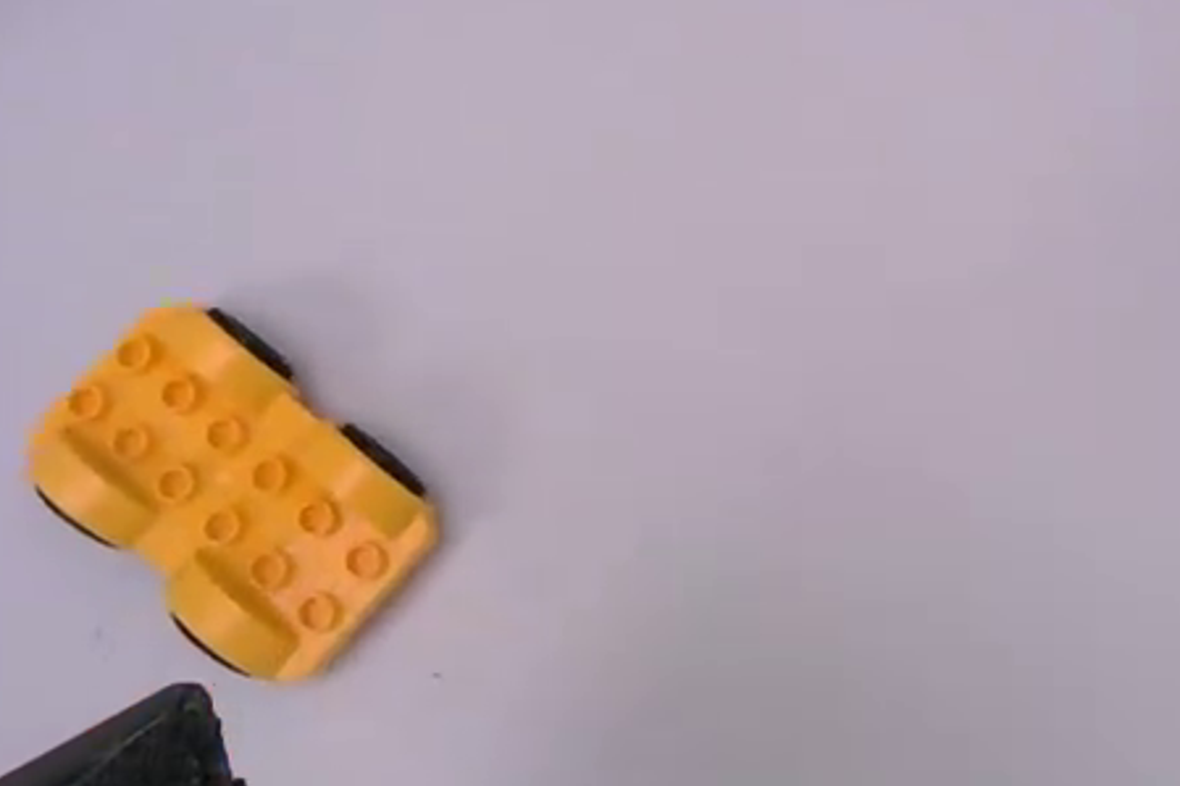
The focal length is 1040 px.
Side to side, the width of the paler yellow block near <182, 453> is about 52mm.
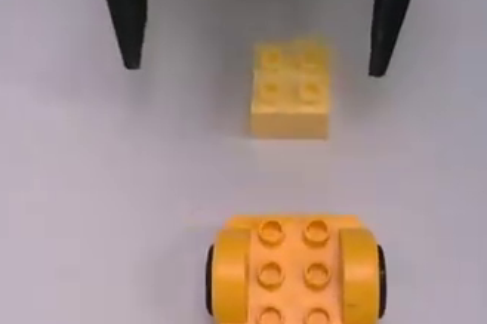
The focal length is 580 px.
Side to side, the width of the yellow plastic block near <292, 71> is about 30mm.
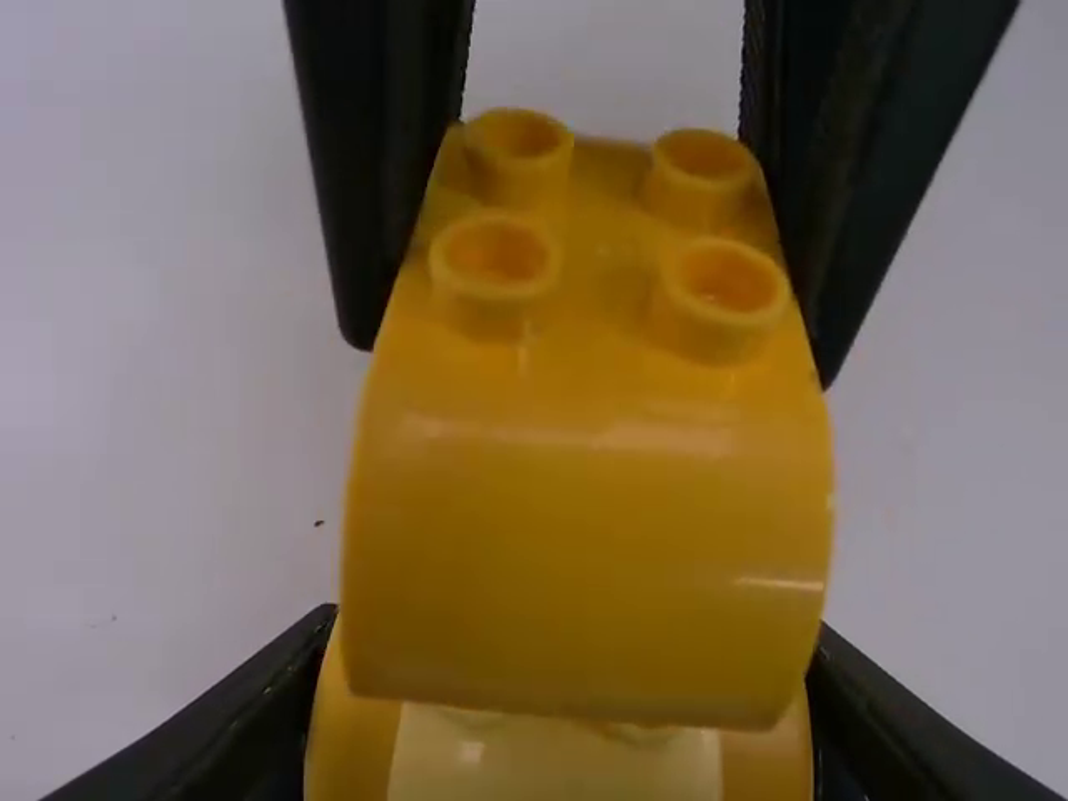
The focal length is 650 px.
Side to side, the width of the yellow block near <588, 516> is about 32mm.
